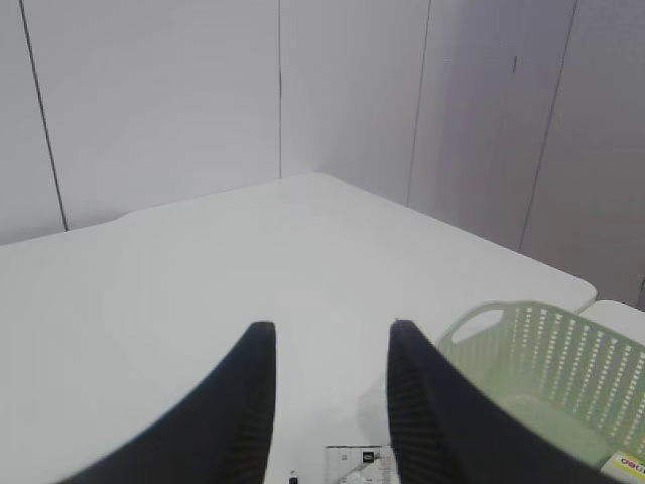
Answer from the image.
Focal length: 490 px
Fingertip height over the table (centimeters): 25
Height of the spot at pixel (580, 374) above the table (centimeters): 4
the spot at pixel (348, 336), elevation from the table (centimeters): 0
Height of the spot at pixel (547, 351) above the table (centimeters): 5
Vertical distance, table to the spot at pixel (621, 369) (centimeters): 7
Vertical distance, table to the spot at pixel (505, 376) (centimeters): 2
